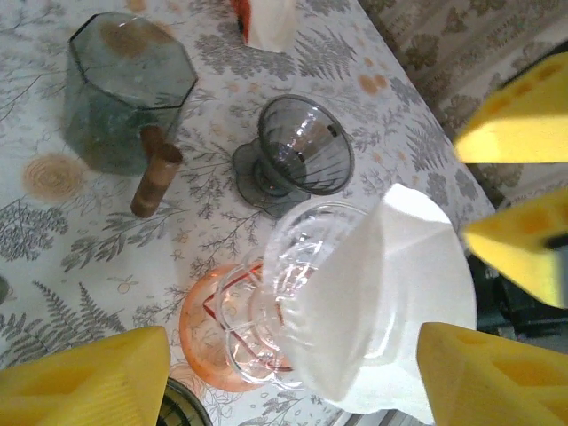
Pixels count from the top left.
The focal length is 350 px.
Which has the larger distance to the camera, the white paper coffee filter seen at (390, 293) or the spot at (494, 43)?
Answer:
Probably the spot at (494, 43).
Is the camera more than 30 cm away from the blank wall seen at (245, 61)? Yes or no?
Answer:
I can't spot any blank wall.
